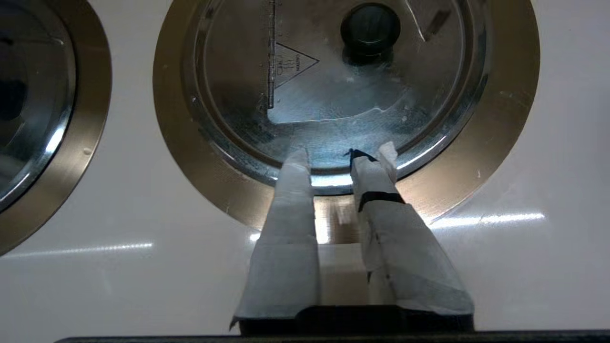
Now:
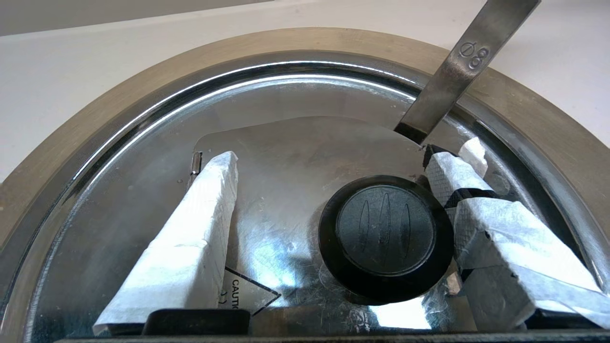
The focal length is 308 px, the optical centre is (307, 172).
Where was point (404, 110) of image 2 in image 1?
out of view
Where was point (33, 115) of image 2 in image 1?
out of view
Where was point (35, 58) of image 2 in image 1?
out of view
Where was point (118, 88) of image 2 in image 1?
out of view
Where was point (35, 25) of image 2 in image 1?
out of view
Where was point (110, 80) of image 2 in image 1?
out of view
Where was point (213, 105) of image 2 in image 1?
out of view
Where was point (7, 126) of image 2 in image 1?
out of view
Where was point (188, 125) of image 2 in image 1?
out of view
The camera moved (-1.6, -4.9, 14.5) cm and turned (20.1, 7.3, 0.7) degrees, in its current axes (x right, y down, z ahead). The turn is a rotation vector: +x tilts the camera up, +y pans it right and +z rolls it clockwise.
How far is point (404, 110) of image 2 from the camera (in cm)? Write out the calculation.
In image 1: out of view, so can't triangulate
Depth by eye ≈ 14.7 cm
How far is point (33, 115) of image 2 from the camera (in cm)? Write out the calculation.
In image 1: out of view, so can't triangulate
Depth by eye ≈ 16.7 cm
